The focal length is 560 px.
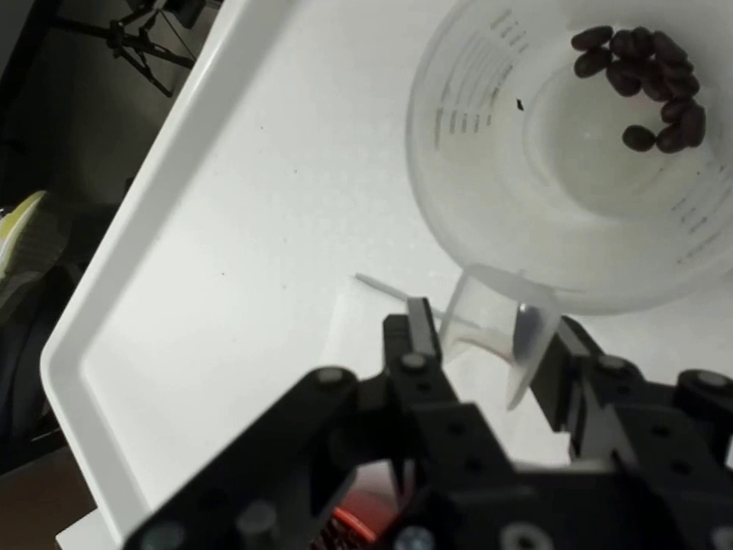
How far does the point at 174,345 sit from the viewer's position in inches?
15.97

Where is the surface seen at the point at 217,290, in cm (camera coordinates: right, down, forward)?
(-9.7, 1.0, 36.7)

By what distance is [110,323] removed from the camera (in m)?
0.454

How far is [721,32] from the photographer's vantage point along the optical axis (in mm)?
178

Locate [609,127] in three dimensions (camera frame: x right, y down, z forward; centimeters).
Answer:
(8.9, -5.4, 20.4)

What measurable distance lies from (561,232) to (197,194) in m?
0.242

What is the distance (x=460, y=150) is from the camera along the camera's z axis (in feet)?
0.703

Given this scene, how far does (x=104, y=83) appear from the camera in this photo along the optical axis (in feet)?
6.064

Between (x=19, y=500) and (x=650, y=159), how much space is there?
104.25 inches

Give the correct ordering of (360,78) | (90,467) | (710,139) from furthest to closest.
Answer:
(90,467)
(360,78)
(710,139)

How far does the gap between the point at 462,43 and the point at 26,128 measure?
2504mm

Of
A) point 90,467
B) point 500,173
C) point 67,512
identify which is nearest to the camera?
point 500,173

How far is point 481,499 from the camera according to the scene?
8.0 cm

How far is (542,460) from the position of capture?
0.792 ft

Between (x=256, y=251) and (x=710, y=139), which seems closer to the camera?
(x=710, y=139)

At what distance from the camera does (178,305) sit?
1.298 feet

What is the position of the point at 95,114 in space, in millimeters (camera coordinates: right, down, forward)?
(-918, -546, 1909)

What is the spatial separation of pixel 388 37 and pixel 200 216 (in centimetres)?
17.4

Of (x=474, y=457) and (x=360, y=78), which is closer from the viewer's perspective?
(x=474, y=457)

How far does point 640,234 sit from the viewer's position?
201 millimetres

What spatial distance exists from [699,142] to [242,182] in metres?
0.239

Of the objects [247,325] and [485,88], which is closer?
[485,88]

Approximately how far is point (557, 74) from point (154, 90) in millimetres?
1712
